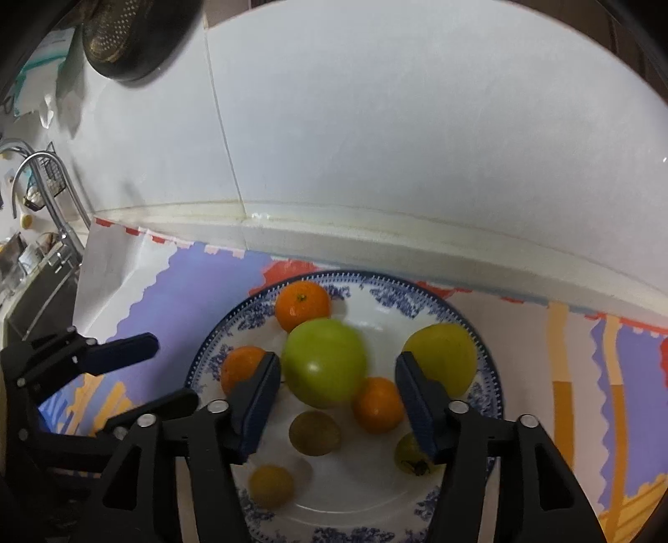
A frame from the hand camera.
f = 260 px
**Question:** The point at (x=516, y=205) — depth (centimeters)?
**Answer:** 15.3 cm

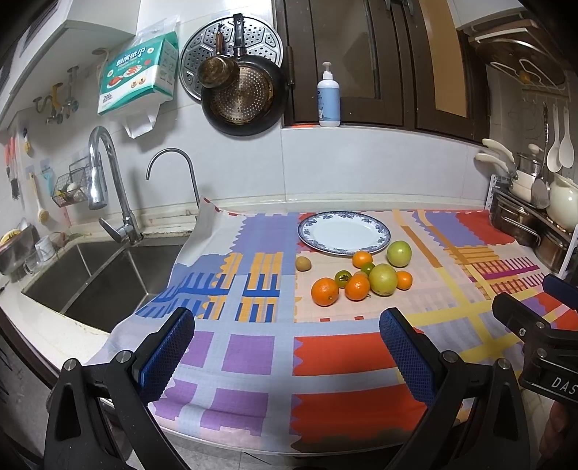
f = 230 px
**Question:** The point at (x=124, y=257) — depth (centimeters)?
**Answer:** 56.1 cm

